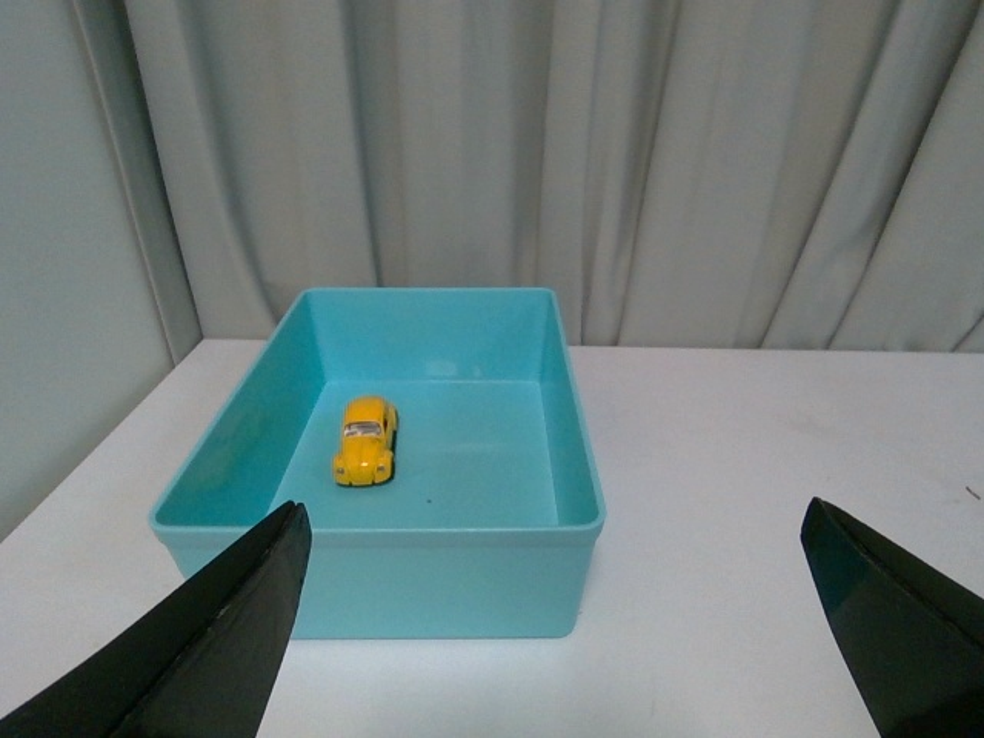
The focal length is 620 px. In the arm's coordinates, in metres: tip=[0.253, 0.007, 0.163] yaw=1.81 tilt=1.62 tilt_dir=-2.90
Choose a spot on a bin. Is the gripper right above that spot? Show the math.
Bin: at (578, 462)
Going straight down, the gripper lands: below the picture
Error right in the picture ≈ 0.047 m
Error up in the picture ≈ 0.218 m
Picture right, in the arm's axes = (cos(yaw), sin(yaw)) = (cos(1.81), sin(1.81)) = (-0.237, 0.972)
Picture up, in the arm's axes = (-sin(yaw), cos(yaw)) = (-0.972, -0.237)
Move = error right · picture right + error up · picture up = 0.047 · (-0.237, 0.972) + 0.218 · (-0.972, -0.237) = (-0.223, -0.006) m
Target = tip + move = (0.253, 0.007) + (-0.223, -0.006) = (0.030, 0.001) m
Distance to move = √((-0.223)² + (-0.006)²) = 0.223 m
Lined up (within 0.02 m)? 0.223 ≥ 0.02, so no
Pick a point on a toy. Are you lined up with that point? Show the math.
Toy: at (366, 440)
Going straight down, the gripper lands: below the picture
Error right in the picture ≈ -0.100 m
Error up in the picture ≈ 0.320 m
Picture right, in the arm's axes = (cos(yaw), sin(yaw)) = (cos(1.81), sin(1.81)) = (-0.237, 0.972)
Picture up, in the arm's axes = (-sin(yaw), cos(yaw)) = (-0.972, -0.237)
Move = error right · picture right + error up · picture up = -0.100 · (-0.237, 0.972) + 0.320 · (-0.972, -0.237) = (-0.287, -0.173) m
Target = tip + move = (0.253, 0.007) + (-0.287, -0.173) = (-0.034, -0.166) m
Distance to move = √((-0.287)² + (-0.173)²) = 0.335 m
Lined up (within 0.02 m)? 0.335 ≥ 0.02, so no
